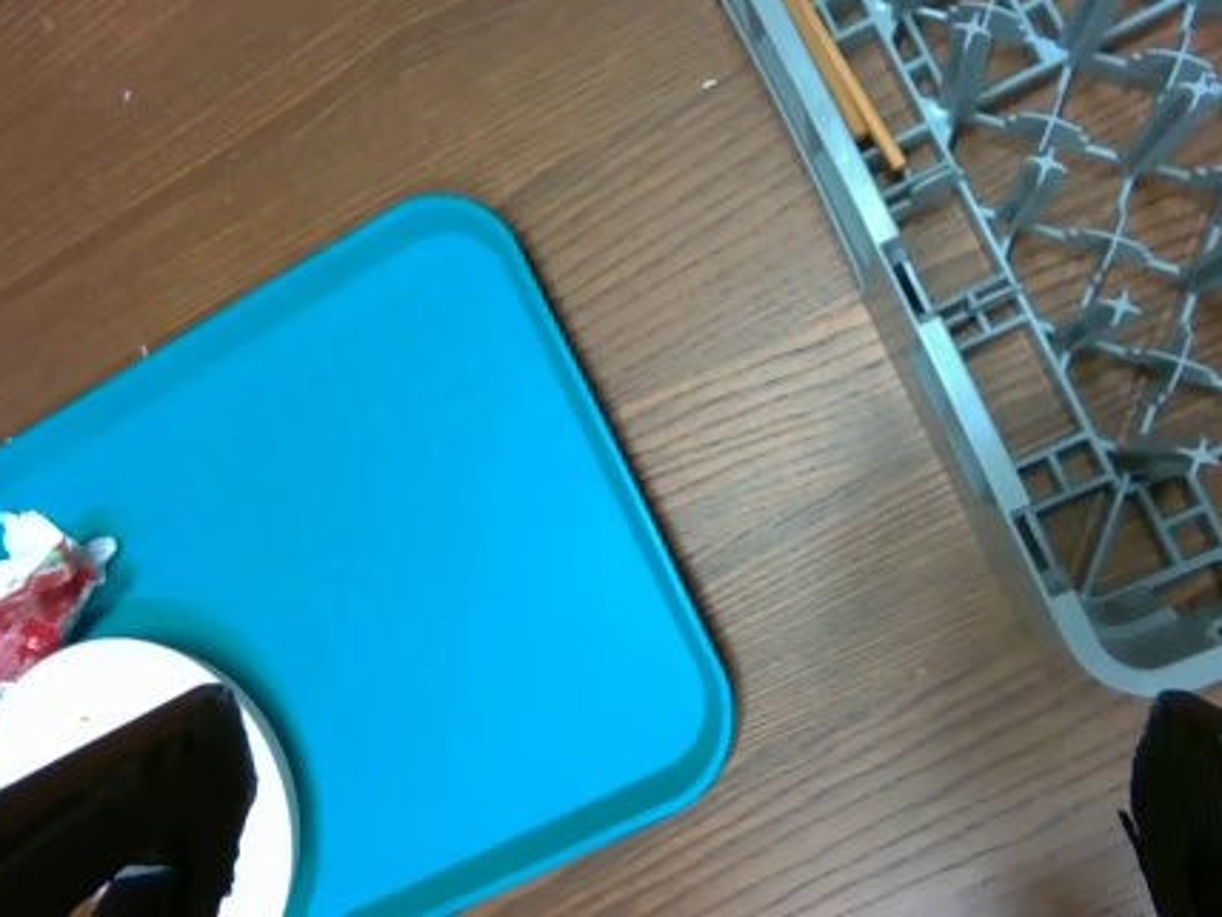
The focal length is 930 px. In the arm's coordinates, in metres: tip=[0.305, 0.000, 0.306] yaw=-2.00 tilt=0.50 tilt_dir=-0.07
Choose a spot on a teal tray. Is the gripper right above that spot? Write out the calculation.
Teal tray: at (344, 469)
Where the gripper would land: (828, 508)
Error right in the picture ≈ -0.235 m
Error up in the picture ≈ 0.013 m
Picture right, in the arm's axes = (cos(yaw), sin(yaw)) = (cos(-2.00), sin(-2.00)) = (-0.416, -0.909)
Picture up, in the arm's axes = (-sin(yaw), cos(yaw)) = (0.909, -0.416)
Move = error right · picture right + error up · picture up = -0.235 · (-0.416, -0.909) + 0.013 · (0.909, -0.416) = (0.110, 0.208) m
Target = tip + move = (0.305, 0.000) + (0.110, 0.208) = (0.415, 0.208) m
Length of the move = √(0.110² + 0.208²) = 0.235 m
Lined up (within 0.02 m)? 0.235 ≥ 0.02, so no
